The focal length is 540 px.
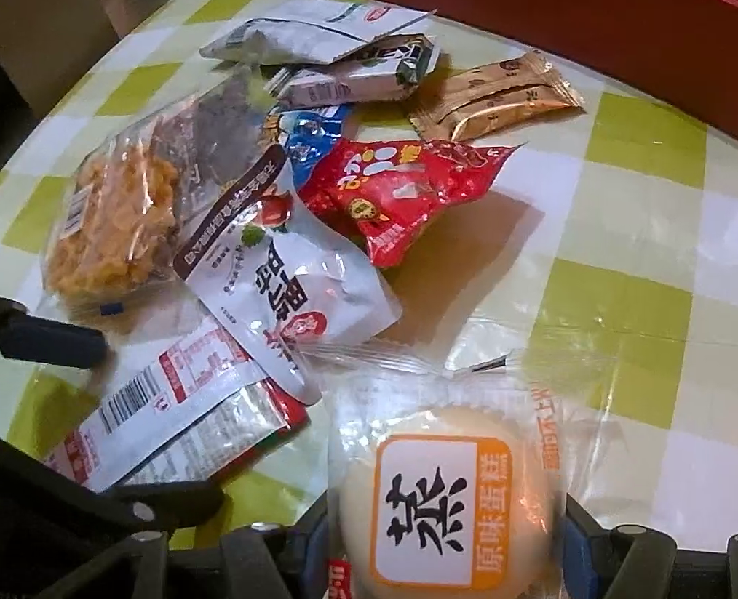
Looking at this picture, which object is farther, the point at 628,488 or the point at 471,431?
the point at 628,488

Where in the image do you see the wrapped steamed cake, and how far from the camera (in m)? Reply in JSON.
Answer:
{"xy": [449, 529], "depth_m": 0.104}

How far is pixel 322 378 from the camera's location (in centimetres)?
19.0

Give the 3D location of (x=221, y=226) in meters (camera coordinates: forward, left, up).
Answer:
(0.215, 0.060, 0.031)

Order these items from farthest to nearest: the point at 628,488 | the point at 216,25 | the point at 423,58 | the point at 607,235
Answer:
the point at 216,25
the point at 423,58
the point at 607,235
the point at 628,488

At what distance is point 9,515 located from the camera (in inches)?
3.93

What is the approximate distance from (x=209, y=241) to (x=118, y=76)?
256 mm

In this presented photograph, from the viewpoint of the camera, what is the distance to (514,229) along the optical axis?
20.5 centimetres

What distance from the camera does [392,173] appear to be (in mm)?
191

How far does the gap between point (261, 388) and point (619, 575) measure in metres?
0.15

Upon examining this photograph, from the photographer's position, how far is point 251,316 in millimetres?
199

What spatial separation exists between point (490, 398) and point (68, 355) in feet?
0.56

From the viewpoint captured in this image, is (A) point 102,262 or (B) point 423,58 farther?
(B) point 423,58

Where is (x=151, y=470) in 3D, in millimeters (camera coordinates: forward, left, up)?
(184, 83, -61)

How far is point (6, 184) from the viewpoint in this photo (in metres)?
0.34

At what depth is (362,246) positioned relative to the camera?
0.19 meters

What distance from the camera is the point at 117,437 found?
194mm

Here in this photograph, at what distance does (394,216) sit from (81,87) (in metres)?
0.36
